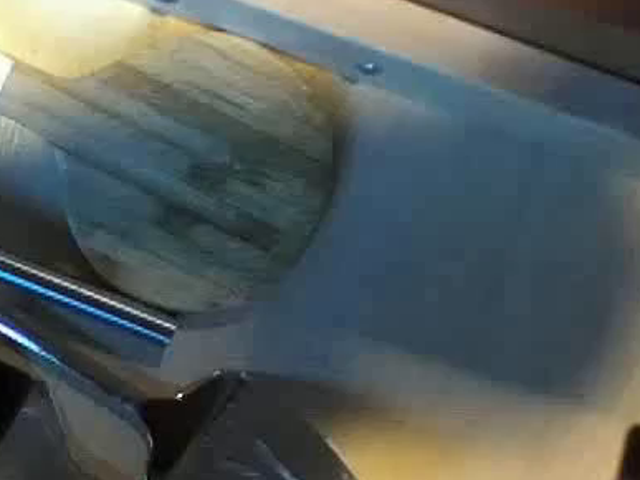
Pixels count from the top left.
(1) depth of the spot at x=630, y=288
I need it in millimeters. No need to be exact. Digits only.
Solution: 508
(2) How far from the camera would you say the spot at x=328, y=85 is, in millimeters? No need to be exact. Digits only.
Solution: 468
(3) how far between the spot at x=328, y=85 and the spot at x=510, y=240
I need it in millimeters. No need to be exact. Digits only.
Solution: 94
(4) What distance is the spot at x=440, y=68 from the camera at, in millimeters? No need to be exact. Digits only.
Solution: 419
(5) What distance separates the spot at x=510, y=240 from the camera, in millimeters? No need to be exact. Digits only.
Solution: 494
